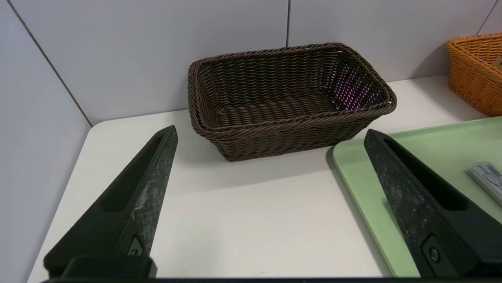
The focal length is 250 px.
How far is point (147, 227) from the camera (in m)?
0.085
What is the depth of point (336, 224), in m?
0.335
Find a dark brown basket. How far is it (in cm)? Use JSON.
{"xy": [290, 98], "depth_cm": 51.5}
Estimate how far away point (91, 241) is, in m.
0.064
